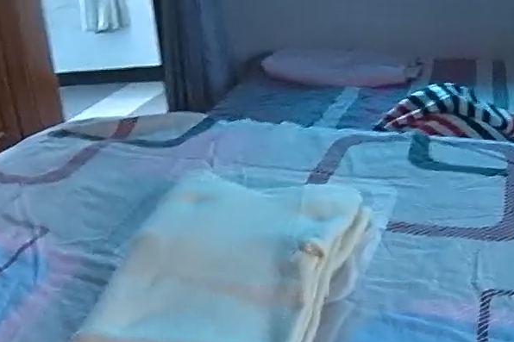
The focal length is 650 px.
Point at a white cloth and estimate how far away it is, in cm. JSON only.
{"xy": [222, 285], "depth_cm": 53.7}
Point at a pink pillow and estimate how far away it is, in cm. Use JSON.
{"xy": [303, 67], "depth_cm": 208.2}
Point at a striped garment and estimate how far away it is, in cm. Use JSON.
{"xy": [437, 109], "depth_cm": 127.8}
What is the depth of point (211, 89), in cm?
237.2
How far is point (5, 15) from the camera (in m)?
2.55
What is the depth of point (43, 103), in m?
2.87
